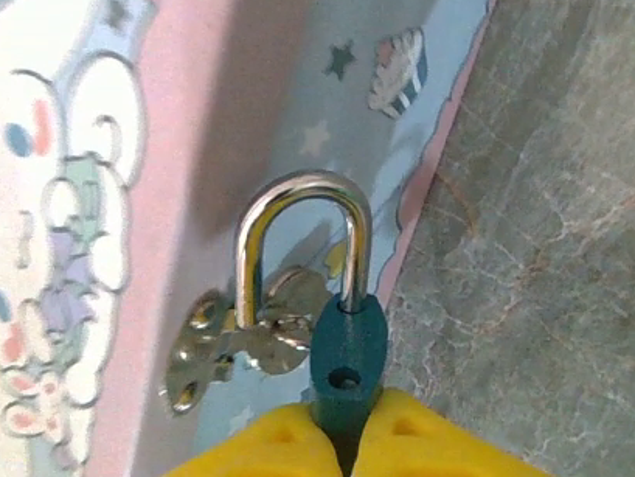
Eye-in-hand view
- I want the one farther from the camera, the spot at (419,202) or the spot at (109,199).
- The spot at (419,202)
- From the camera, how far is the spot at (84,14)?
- 90 mm
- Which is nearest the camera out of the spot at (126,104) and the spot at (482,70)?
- The spot at (126,104)
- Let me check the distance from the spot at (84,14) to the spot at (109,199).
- 28 mm
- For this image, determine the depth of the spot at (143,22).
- 82 mm
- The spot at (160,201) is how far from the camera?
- 86 mm
